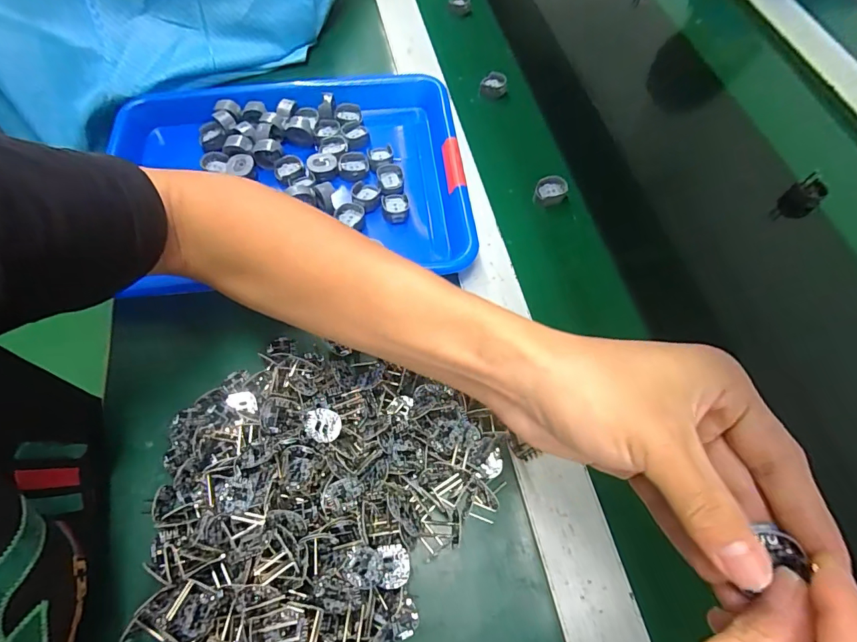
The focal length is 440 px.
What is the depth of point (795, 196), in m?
0.406
